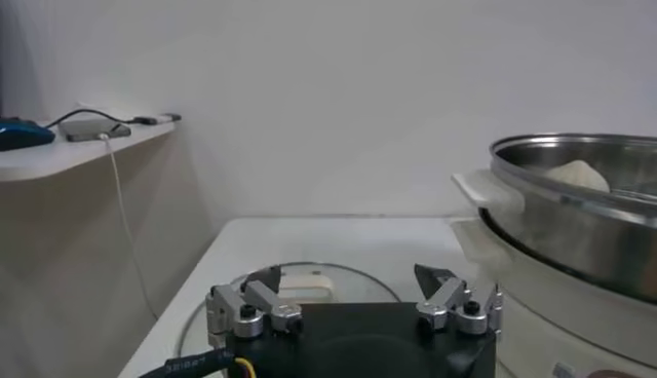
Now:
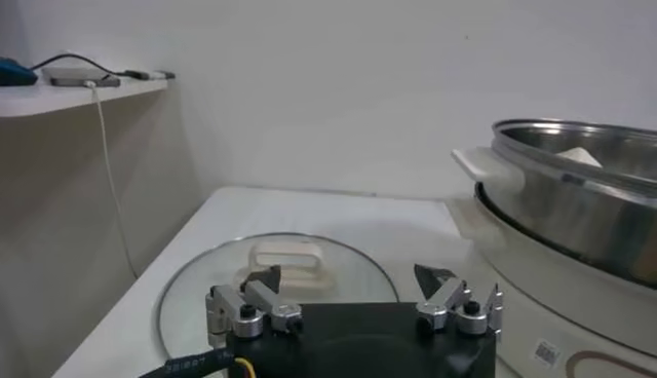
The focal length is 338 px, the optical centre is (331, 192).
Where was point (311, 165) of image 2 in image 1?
[318, 192]
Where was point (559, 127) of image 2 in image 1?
[557, 140]
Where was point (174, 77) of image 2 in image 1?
[180, 118]
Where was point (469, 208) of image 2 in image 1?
[474, 230]
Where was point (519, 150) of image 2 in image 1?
[516, 173]
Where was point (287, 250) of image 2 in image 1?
[300, 283]
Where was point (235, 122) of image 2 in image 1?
[241, 157]
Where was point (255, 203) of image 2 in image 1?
[265, 234]
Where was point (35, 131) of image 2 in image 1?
[53, 181]
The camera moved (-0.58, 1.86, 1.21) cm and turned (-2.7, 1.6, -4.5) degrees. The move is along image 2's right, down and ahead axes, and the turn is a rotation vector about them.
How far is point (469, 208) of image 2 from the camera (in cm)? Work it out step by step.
In image 1: (474, 230)
Lens distortion: small
Without the rotation = (474, 230) rotated by (2.7, -1.6, 4.5) degrees = (460, 224)
Shift in y = 224 - 208 = 16 px
Pixels from centre = 224 - 192 = 32 px
Depth = (focal length × move down - pixels from centre × move ahead) / shift = (338 × 1.86 - 32 × 1.21) / 16 = (628.68 - 38.72) / 16 = 589.96 / 16 = 36.9 cm
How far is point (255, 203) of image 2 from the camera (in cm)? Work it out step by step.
In image 1: (265, 234)
Lens distortion: small
Without the rotation = (265, 234) rotated by (2.7, -1.6, 4.5) degrees = (253, 212)
Shift in y = 212 - 203 = 9 px, too small to triangulate
Depth ≈ 65.1 cm
